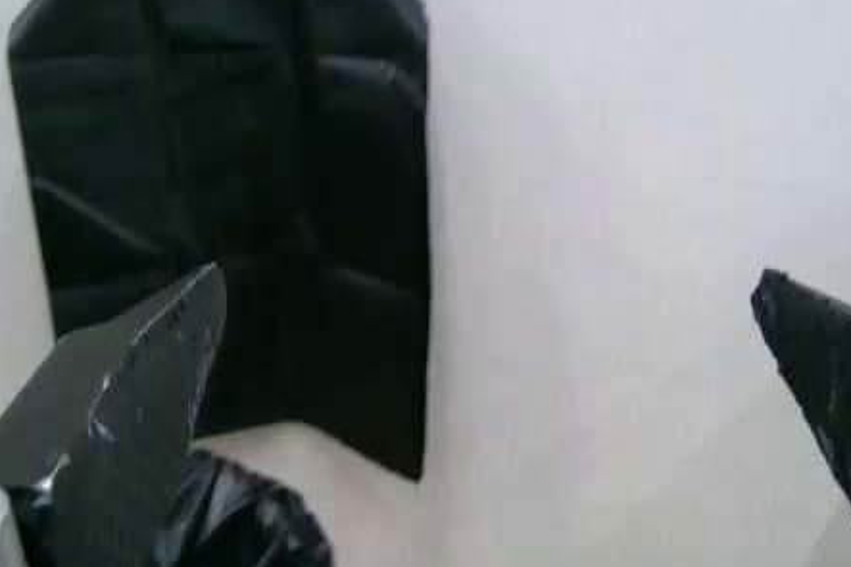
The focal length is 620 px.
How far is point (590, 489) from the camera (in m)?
0.539
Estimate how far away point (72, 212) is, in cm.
43.8
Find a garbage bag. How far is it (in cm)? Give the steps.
Position in the image: (219, 58)
Edges: (24, 145), (424, 142)
Apparent size = sqrt((424 - 24)^2 + (145 - 142)^2) = 400 px
Real size: about 27.1 cm
Depth = focal length * real size / apparent size = 620 * 27.1 / 400 = 42.0 cm
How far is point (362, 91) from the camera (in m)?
0.420
